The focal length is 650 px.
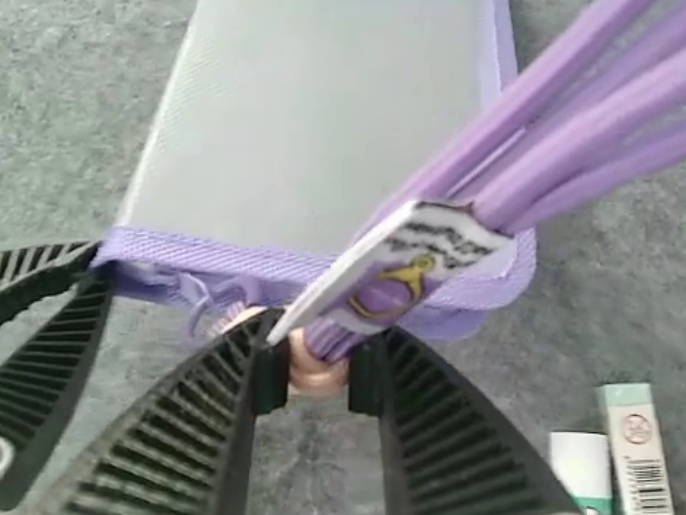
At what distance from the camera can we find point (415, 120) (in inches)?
9.05

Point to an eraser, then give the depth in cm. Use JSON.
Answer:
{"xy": [634, 457], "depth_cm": 22.6}

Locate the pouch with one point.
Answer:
(325, 93)

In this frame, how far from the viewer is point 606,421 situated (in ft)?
0.770

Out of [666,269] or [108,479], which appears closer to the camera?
[108,479]

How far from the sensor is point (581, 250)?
0.861 feet

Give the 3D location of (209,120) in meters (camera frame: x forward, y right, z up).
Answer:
(0.211, -0.043, 0.044)

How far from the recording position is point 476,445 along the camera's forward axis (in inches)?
3.75

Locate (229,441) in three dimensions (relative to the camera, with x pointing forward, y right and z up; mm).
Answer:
(97, -16, -26)

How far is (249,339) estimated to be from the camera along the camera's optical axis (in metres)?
0.122

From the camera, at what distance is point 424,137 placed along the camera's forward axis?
0.736 feet

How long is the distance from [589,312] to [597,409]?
37 millimetres

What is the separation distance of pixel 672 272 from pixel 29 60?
313mm

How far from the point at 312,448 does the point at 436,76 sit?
0.151 meters

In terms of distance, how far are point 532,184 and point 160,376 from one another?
0.738 ft

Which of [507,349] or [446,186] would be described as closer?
[446,186]

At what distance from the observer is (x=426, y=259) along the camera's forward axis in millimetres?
93

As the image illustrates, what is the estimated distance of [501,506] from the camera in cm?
8.4

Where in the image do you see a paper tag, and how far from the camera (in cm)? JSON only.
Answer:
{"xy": [398, 261], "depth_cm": 9.4}

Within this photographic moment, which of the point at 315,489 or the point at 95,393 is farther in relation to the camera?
the point at 95,393
